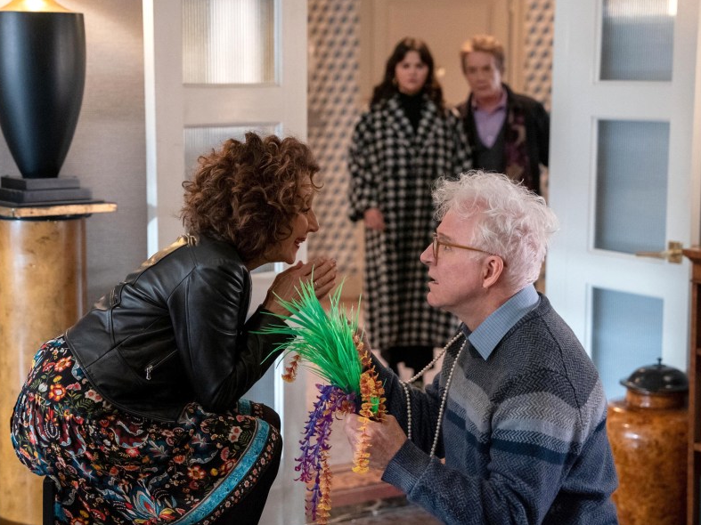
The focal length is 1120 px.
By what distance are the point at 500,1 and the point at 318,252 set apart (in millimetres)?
2227

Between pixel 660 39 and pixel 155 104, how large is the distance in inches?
70.3

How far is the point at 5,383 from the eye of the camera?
3346 mm

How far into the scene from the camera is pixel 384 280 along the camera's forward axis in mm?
4831

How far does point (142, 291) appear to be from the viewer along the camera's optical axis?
8.49 feet

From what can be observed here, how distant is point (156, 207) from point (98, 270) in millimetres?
363

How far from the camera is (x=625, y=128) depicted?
13.5 feet

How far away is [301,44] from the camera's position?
3858mm

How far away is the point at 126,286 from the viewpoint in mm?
2620

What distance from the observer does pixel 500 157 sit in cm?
471

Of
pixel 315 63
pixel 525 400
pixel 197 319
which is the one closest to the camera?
pixel 525 400

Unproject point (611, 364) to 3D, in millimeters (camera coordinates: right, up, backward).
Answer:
(991, -387, -4281)

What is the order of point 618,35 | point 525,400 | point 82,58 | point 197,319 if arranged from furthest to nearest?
point 618,35
point 82,58
point 197,319
point 525,400

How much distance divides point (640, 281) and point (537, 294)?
6.14 ft

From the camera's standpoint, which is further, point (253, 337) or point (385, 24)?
point (385, 24)

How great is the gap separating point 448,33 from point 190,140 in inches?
183

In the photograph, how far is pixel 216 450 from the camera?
267 cm

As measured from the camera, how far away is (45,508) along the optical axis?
8.84 ft

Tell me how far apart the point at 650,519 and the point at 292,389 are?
50.6 inches

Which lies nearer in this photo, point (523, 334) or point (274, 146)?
point (523, 334)

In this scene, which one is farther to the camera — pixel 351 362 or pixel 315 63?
pixel 315 63

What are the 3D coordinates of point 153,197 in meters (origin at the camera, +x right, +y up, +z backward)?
(-0.64, 0.21, -3.61)

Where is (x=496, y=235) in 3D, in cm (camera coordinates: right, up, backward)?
(29, 5, -223)
